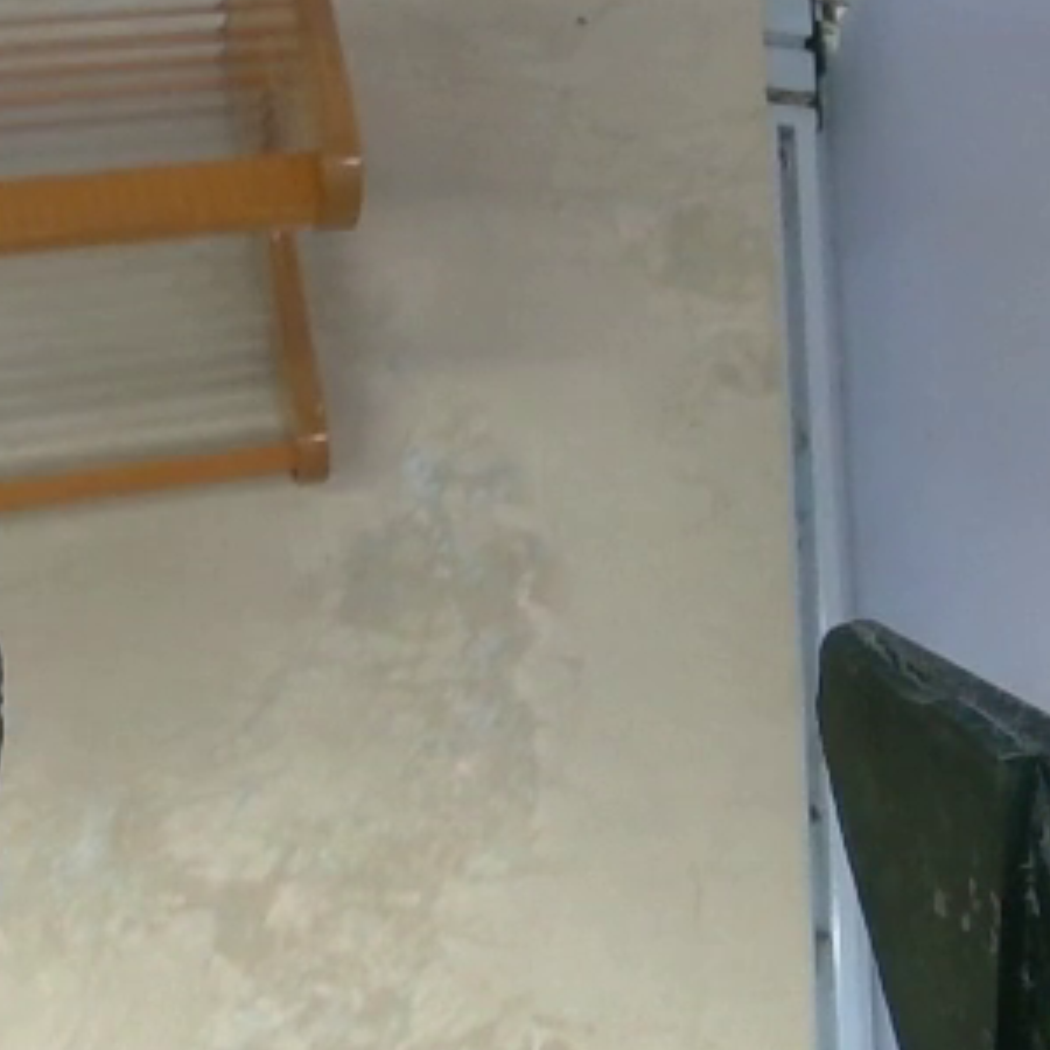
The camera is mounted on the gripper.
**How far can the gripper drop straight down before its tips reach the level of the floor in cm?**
The drop is 36.7 cm.

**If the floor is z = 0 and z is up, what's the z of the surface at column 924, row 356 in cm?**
It's 2.8 cm up.

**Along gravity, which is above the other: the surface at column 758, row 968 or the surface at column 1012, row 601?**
It's the surface at column 1012, row 601.

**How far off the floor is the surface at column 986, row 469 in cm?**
It's 6.5 cm up.

